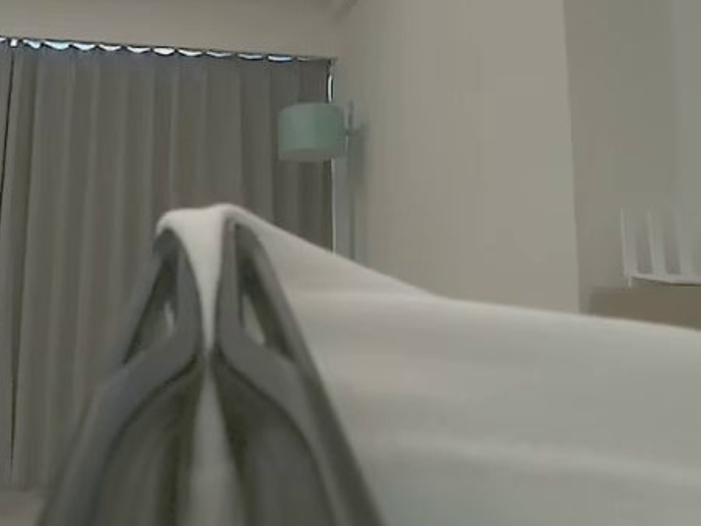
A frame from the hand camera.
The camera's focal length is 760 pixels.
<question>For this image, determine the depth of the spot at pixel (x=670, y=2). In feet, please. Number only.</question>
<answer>6.4</answer>
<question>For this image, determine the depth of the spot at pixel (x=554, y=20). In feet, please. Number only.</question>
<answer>6.3</answer>
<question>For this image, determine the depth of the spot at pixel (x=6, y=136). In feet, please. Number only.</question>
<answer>10.5</answer>
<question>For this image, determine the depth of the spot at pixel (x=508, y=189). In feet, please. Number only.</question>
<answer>7.0</answer>
